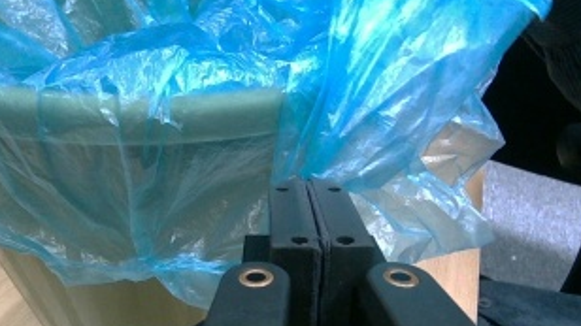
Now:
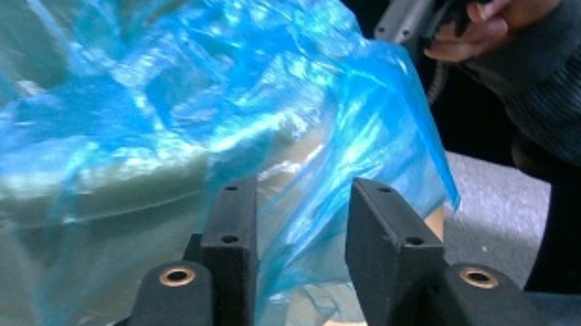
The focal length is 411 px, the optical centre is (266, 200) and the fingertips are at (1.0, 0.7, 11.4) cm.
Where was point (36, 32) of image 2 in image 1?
[115, 4]
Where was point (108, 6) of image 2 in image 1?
out of view
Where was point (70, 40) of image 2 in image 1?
[144, 13]
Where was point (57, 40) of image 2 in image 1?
[133, 12]
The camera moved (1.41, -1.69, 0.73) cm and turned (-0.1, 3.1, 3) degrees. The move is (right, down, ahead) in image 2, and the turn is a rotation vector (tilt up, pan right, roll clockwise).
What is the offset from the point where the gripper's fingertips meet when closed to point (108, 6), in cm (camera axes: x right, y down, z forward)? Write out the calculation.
Match in image 1: out of view, so can't triangulate
Estimated depth ≈ 23.2 cm
Right of the camera = (x − centre x) × depth ÷ focal length = (108 − 266) × 23.2 ÷ 411 = -8.9 cm
Down from the camera = (y − centre y) × depth ÷ focal length = (6 − 200) × 23.2 ÷ 411 = -11.0 cm
From the fingertips = (right, down, depth) − fingertips = (-8.9, -11.0, 23.2) − (1.0, 0.7, 11.4) = (-9.9, -11.7, 11.8) cm
If I closed now, would that point be between the fingertips? no
